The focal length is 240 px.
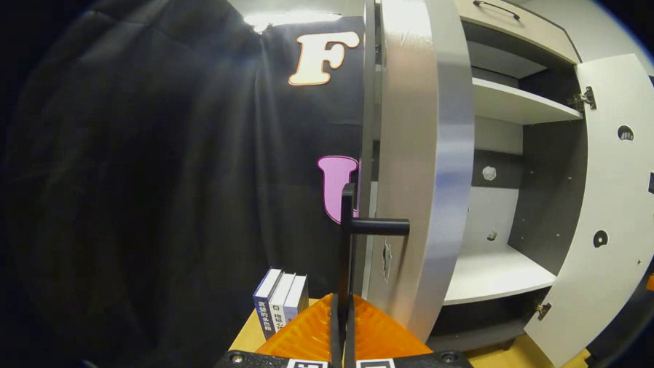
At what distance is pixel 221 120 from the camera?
0.377 metres

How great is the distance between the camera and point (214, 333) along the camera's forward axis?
15.11 inches

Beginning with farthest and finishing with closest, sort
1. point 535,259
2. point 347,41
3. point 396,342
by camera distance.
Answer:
point 347,41 > point 535,259 > point 396,342

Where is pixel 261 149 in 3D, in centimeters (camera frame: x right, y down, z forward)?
(-11.9, -7.0, 40.3)

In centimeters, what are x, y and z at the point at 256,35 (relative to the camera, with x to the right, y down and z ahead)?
(-15.4, -35.6, 38.0)

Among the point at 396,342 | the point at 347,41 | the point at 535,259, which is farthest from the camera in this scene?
the point at 347,41

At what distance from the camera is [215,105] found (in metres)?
0.374

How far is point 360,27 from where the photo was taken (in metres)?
0.356

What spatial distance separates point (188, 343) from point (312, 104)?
732 millimetres

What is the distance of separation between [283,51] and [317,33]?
0.254 feet

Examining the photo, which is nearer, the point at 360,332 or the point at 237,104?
the point at 360,332

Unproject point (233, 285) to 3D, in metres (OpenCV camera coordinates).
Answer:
(-0.186, 0.219, 0.388)

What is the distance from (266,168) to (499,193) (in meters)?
0.378

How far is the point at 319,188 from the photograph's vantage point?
39.7 centimetres

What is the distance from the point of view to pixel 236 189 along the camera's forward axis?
15.37 inches

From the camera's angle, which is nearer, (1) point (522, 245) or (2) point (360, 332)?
(2) point (360, 332)

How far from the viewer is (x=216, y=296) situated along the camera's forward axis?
38.7cm

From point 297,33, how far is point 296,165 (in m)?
0.315

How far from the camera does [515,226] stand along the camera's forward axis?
25.1 cm

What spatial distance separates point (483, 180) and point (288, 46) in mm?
438

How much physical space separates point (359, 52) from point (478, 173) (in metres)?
0.311

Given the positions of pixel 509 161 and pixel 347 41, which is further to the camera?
pixel 347 41

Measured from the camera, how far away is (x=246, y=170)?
0.396m
